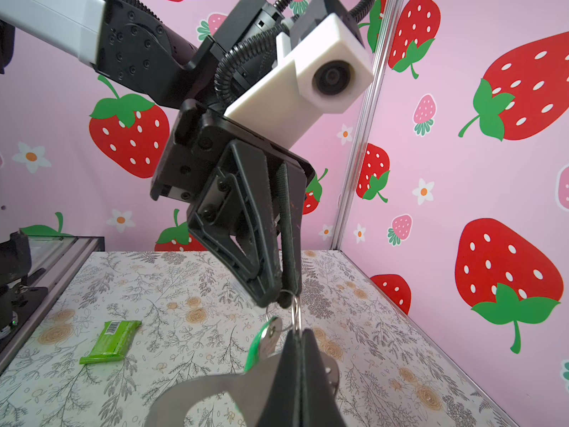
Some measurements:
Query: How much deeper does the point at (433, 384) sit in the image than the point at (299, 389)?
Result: 35.0 cm
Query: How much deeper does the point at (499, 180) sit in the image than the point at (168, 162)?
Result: 28.8 cm
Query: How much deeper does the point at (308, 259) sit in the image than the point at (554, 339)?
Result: 41.3 cm
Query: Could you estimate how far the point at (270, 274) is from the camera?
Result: 11.1 cm
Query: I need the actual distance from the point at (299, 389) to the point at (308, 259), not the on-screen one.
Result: 71.0 cm
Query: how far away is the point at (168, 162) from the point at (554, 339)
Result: 58.3 cm
